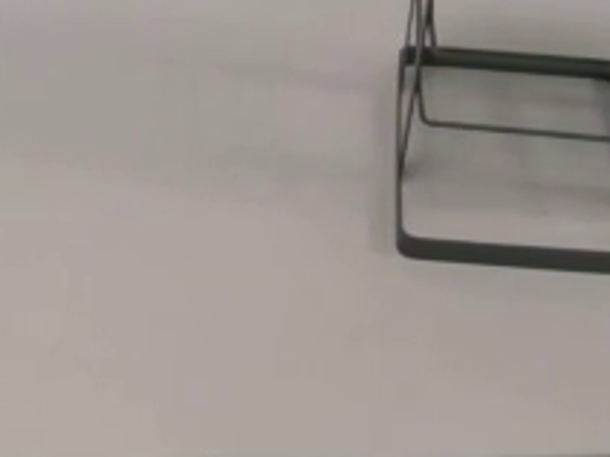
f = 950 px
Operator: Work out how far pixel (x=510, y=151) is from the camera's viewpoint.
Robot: 430 mm.
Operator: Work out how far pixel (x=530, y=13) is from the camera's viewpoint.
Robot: 534 mm.
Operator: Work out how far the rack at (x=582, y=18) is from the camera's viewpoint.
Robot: 531 mm.
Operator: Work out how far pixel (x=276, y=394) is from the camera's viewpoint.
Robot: 320 mm.
